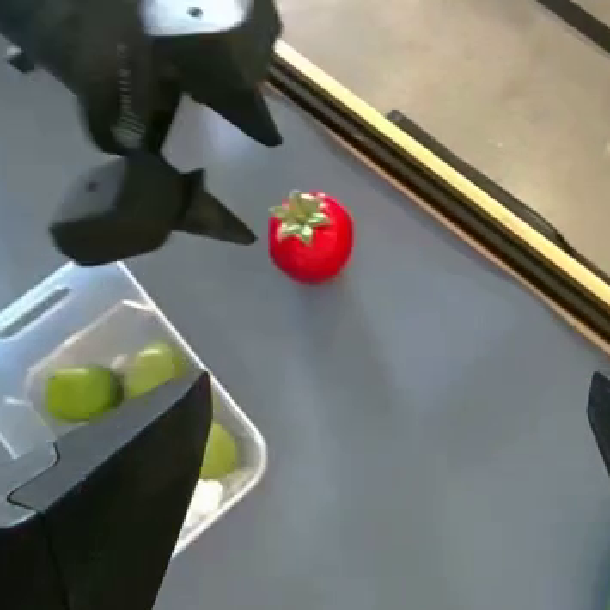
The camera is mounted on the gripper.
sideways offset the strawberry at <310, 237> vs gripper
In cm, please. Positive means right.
-5.0
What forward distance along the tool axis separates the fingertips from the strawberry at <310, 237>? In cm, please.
31.5
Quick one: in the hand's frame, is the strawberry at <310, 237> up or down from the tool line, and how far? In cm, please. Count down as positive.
4.2
